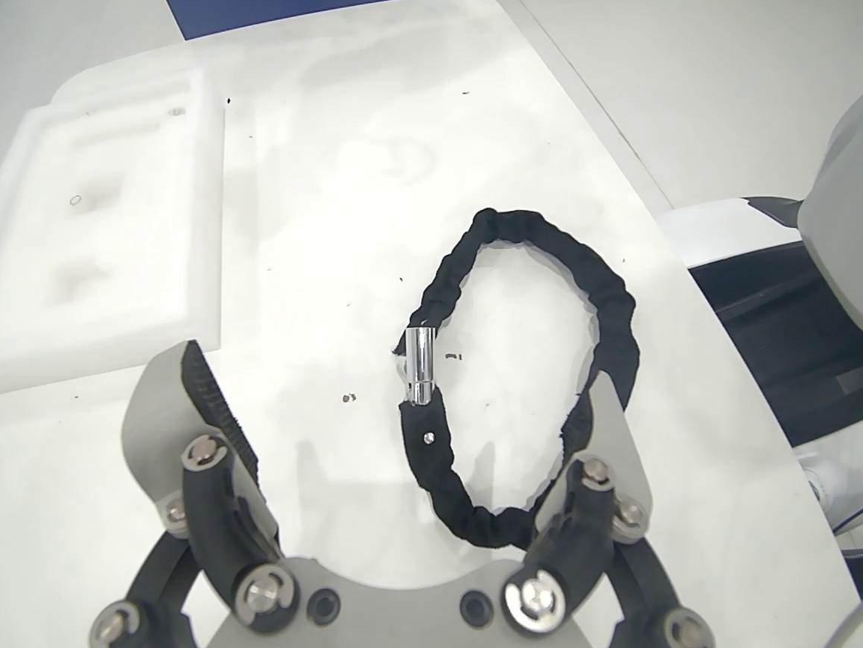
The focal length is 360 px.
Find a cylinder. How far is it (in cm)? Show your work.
Location: (419, 366)
Opposite edges: (419, 327), (419, 405)
Size in the image = 405 − 327 = 78 px
Actual size ≈ 5.0 cm
Distance = focal length × actual size ÷ size in the image = 360 × 5.0 ÷ 78 = 23.1 cm
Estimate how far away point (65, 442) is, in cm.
24.2
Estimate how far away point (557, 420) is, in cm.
24.2
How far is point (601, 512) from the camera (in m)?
0.076
